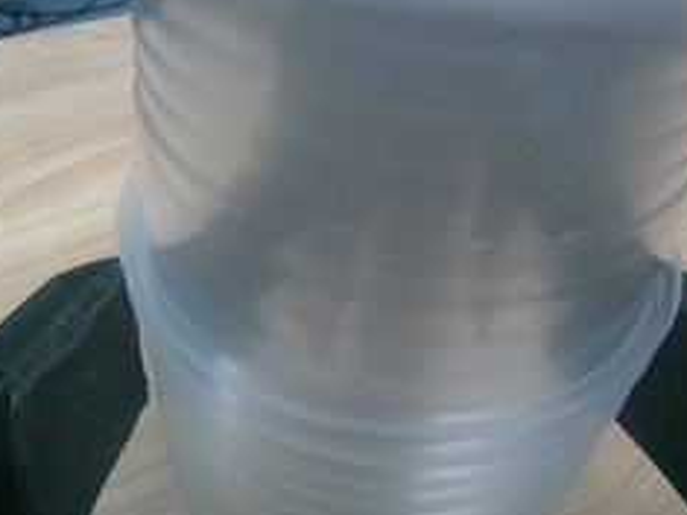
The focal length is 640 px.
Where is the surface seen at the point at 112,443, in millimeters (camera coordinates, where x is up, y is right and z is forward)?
(-26, -32, 85)

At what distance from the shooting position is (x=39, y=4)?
176.2cm

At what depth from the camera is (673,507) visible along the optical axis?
156mm

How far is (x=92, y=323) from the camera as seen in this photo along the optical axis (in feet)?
0.262

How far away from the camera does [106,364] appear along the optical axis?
84mm

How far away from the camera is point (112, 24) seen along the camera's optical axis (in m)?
0.335

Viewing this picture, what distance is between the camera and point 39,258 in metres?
0.202

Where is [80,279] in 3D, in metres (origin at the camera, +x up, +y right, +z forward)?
(-0.003, -0.038, 0.090)

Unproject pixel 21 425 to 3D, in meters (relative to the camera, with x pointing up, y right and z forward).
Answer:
(-0.017, -0.032, 0.062)

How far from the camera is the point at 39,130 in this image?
0.258 meters

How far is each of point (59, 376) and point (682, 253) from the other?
8.66 inches

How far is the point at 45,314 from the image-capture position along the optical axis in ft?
0.259

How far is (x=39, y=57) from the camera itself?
0.304 m
